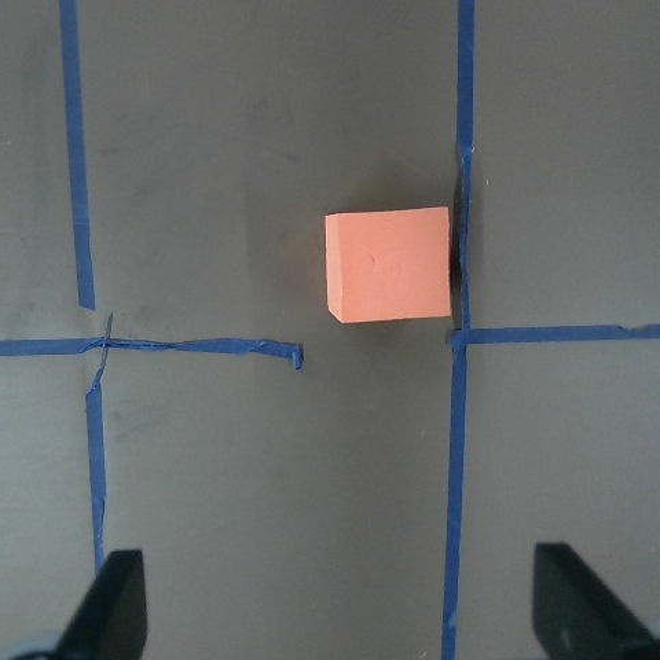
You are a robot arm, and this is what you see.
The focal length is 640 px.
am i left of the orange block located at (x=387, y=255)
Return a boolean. True
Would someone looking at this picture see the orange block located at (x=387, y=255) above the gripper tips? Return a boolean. True
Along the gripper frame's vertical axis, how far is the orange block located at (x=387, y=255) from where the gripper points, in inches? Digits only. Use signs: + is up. 3.1
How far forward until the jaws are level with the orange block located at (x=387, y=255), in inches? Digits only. 7.5
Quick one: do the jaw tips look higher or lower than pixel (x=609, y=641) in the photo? Higher
